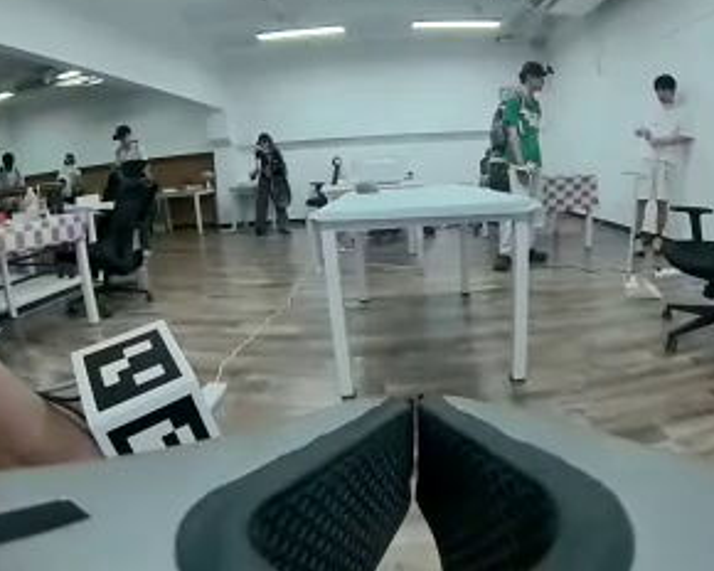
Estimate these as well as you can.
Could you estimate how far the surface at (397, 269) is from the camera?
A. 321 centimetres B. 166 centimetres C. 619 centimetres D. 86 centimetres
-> A. 321 centimetres
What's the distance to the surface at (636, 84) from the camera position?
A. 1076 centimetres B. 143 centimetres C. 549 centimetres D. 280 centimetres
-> D. 280 centimetres
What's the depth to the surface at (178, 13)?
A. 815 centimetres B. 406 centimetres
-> B. 406 centimetres
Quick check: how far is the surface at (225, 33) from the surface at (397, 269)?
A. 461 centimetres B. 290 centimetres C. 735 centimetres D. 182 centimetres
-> A. 461 centimetres
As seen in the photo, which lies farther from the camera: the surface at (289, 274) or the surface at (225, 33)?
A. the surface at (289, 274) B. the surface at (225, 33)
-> B. the surface at (225, 33)
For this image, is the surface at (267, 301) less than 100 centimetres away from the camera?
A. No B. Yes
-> A. No
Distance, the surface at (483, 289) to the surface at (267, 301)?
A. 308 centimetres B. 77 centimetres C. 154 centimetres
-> C. 154 centimetres
